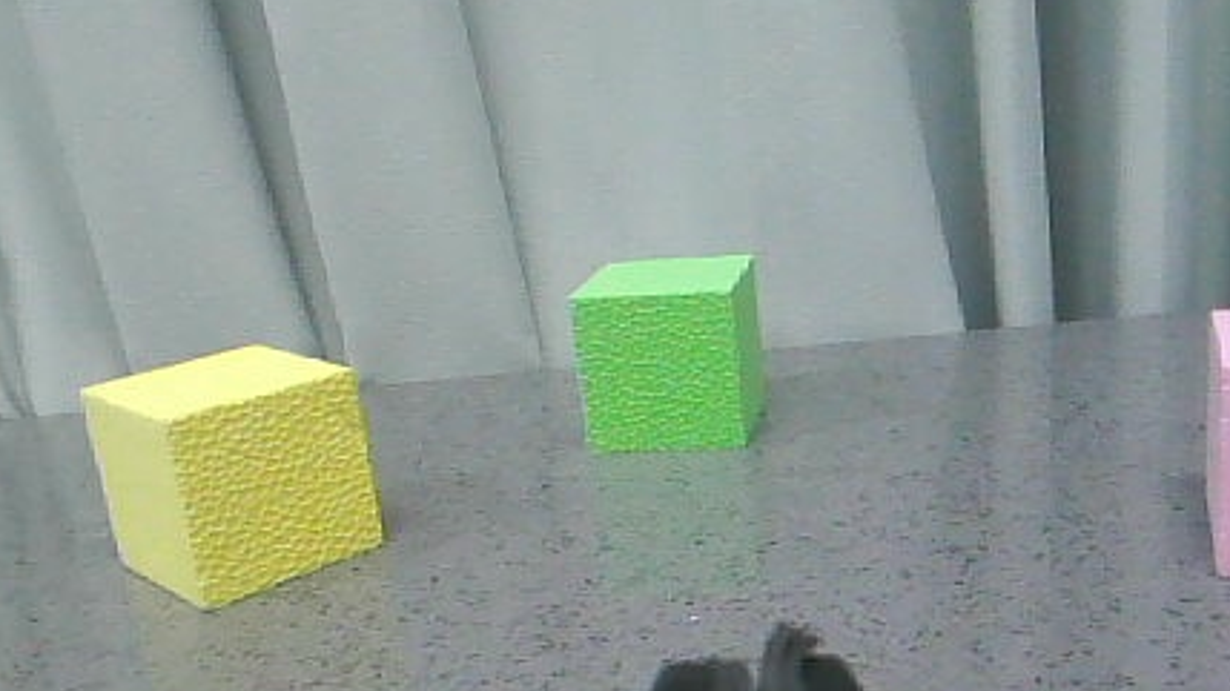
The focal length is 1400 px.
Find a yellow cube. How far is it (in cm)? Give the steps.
Location: (236, 465)
Edge pixels: (110, 506), (366, 443)
Size in pixels = sqrt((366 - 110)^2 + (506 - 443)^2) = 264 px
Actual size ≈ 8.3 cm
Distance from the camera = focal length * actual size / size in pixels = 1400 * 8.3 / 264 = 44.0 cm
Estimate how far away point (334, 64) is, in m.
0.599
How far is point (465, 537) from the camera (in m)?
0.454
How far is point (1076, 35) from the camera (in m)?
0.644
